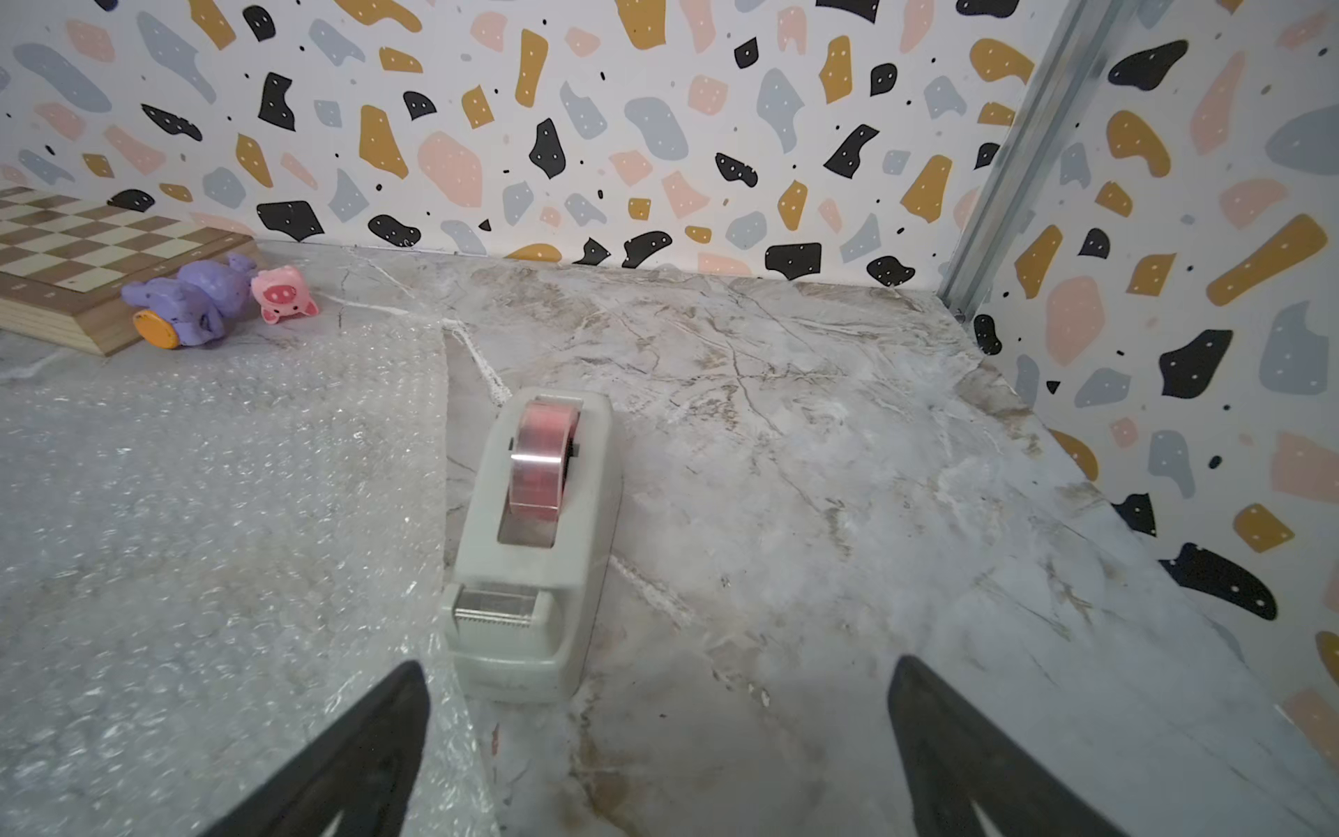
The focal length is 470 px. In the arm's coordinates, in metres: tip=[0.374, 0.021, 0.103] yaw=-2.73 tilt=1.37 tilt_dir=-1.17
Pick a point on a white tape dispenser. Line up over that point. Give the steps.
White tape dispenser: at (537, 538)
Spot straight below the gripper: (642, 819)
Offset right in the picture ≈ -0.046 m
Offset up in the picture ≈ 0.072 m
Picture right, in the arm's axes = (cos(yaw), sin(yaw)) = (cos(-2.73), sin(-2.73)) = (-0.916, -0.400)
Picture up, in the arm's axes = (-sin(yaw), cos(yaw)) = (0.400, -0.916)
Move = offset right × picture right + offset up × picture up = -0.046 × (-0.916, -0.400) + 0.072 × (0.400, -0.916) = (0.071, -0.048) m
New position = tip + move = (0.374, 0.021) + (0.071, -0.048) = (0.445, -0.027) m
Distance to move = √(0.071² + (-0.048)²) = 0.086 m
Lined up before moving (within 0.02 m)? 0.086 ≥ 0.02, so no
